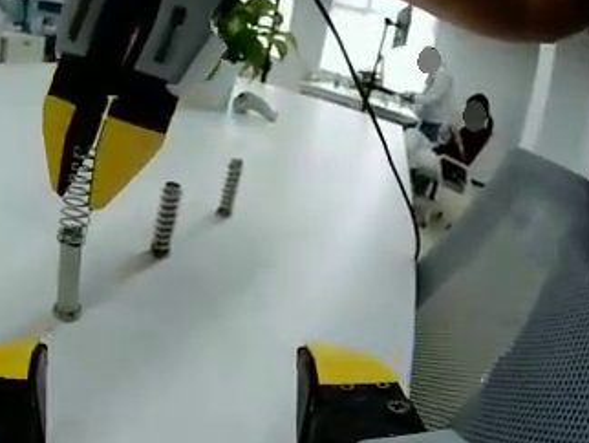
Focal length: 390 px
please estimate depth for the spot at <174, 63>
No need to be exact. Reply in plain English.

The range from the camera to the spot at <174, 63> is 0.15m.

Measure the straight-line distance from the spot at <141, 335> to the spot at <247, 205>. No need to be exact. Reply in plain English.

The segment joining the spot at <141, 335> and the spot at <247, 205> has a length of 0.24m.

Distance of the spot at <467, 367> from the lens? No need to be exact. Reply in plain English.

Seen from the camera, the spot at <467, 367> lies at a depth of 0.28m.

